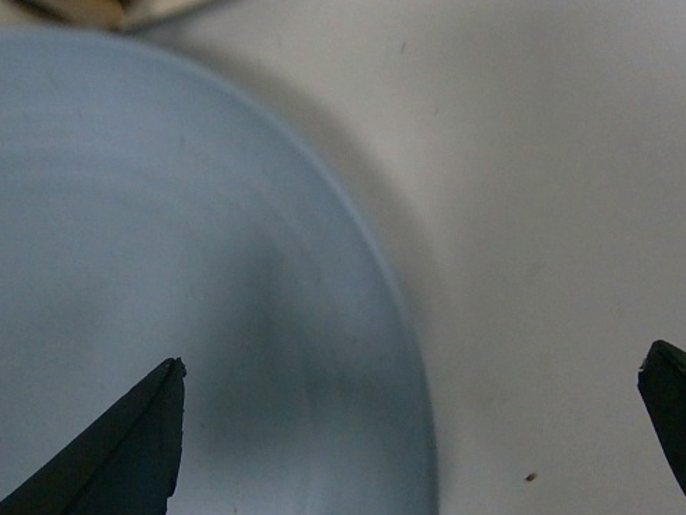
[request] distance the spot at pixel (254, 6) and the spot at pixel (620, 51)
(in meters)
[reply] ~0.116 m
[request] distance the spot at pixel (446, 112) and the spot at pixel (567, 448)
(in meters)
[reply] ~0.099 m
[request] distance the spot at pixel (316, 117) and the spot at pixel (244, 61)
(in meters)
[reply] ~0.030 m
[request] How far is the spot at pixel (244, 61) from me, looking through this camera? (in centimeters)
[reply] It's 17.4 cm away.
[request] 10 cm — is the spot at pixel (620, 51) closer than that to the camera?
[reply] no
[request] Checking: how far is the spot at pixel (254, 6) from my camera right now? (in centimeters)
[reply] Roughly 17.8 cm from the viewpoint.
